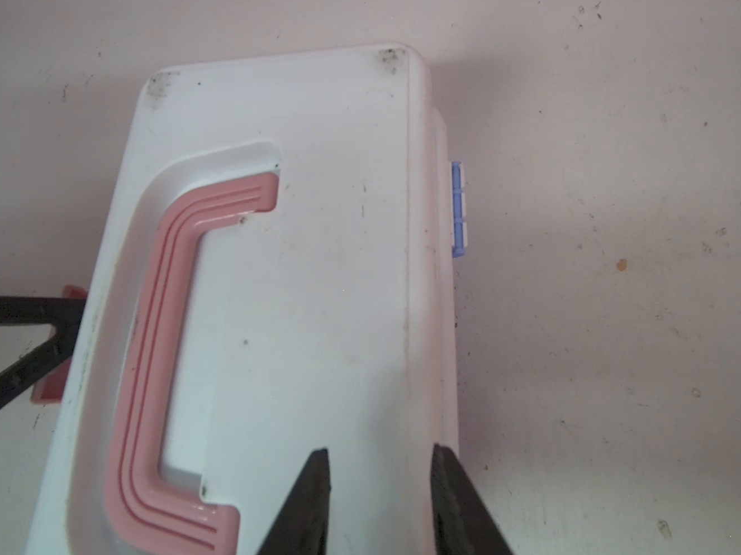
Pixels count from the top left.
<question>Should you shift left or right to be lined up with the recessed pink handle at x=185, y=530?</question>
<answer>Left, no doubt.</answer>
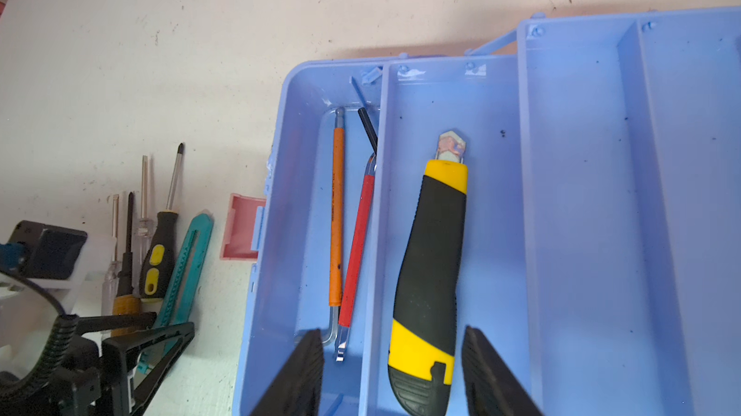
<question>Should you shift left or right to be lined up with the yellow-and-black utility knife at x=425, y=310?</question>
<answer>Right, no doubt.</answer>
